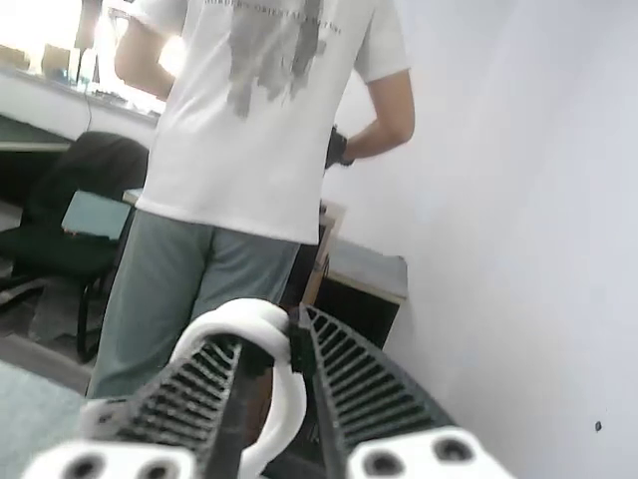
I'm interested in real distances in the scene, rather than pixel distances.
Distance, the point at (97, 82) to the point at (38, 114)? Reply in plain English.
Measured in 3D, the distance from the point at (97, 82) to the point at (38, 114) is 37.4 cm.
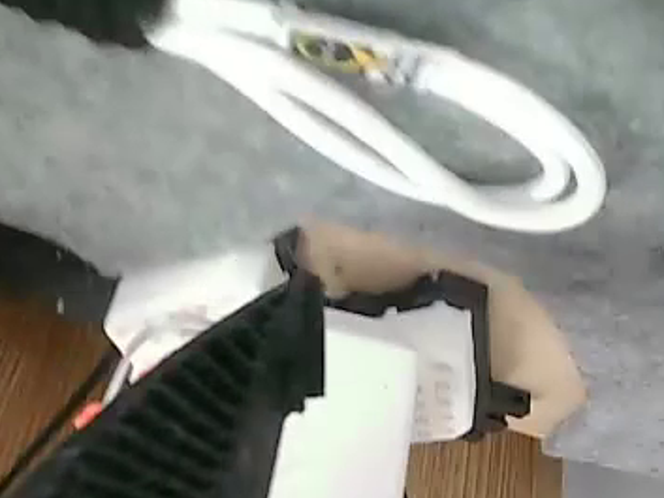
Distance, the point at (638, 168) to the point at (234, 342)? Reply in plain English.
Measured in 3D, the distance from the point at (638, 168) to the point at (234, 342) is 9.5 cm.
